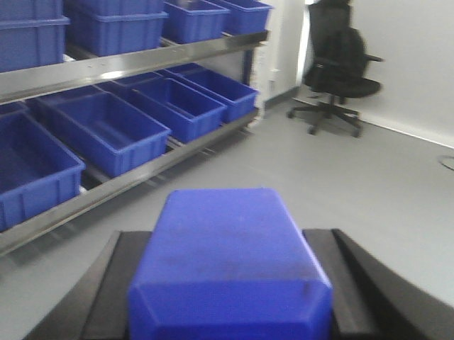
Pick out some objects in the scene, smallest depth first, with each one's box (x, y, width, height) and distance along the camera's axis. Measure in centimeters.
- blue plastic bin: [0, 17, 70, 55], 105.6 cm
- metal shelf: [0, 32, 267, 72], 109.2 cm
- metal shelf: [0, 110, 258, 146], 122.1 cm
- blue plastic bin: [65, 1, 103, 55], 126.7 cm
- blue plastic bin: [0, 114, 84, 117], 143.6 cm
- blue plastic bin: [0, 102, 29, 14], 152.4 cm
- blue plastic bin: [162, 0, 67, 43], 170.2 cm
- blue plastic bin: [43, 93, 127, 84], 188.5 cm
- blue plastic bin: [97, 72, 65, 29], 195.6 cm
- blue plastic bin: [210, 0, 63, 35], 202.5 cm
- blue plastic bin: [131, 79, 95, 64], 220.1 cm
- blue plastic bin: [170, 68, 88, 55], 240.8 cm
- black office chair: [287, 0, 96, 137], 262.1 cm

